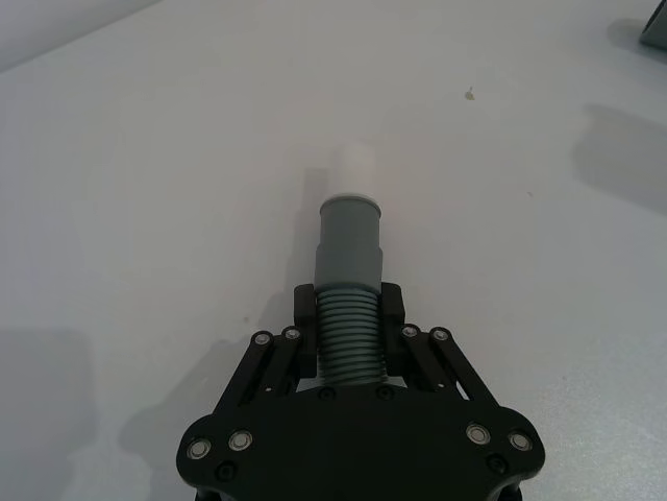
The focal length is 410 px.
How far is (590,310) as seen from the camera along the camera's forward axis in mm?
185

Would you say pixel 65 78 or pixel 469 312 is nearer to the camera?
pixel 469 312

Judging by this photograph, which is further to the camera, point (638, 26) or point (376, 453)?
point (638, 26)

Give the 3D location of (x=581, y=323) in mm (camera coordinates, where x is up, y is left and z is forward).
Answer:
(-32, -111, 181)

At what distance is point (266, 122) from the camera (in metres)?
0.242

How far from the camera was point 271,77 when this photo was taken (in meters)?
0.259

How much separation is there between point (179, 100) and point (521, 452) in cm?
25.1

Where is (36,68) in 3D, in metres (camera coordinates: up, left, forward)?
(0.123, 0.198, 0.272)

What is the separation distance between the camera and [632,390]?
0.170 m

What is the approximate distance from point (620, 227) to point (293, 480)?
0.204 m

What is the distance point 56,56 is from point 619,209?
363mm

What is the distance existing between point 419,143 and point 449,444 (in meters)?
0.166

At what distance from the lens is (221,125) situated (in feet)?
0.791

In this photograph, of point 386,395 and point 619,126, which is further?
point 619,126

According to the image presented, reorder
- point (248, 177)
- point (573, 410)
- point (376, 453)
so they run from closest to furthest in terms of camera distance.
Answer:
point (376, 453), point (573, 410), point (248, 177)

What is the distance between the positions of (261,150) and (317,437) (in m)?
0.172

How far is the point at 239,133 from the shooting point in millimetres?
238

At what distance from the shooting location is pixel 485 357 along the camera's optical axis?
17.1 cm

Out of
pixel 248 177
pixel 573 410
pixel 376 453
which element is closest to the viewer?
pixel 376 453

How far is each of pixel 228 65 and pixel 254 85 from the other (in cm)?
2.7

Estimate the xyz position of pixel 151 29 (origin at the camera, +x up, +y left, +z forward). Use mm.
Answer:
(157, 128, 288)

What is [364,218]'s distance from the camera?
0.177 metres

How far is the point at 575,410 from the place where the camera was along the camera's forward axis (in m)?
0.163
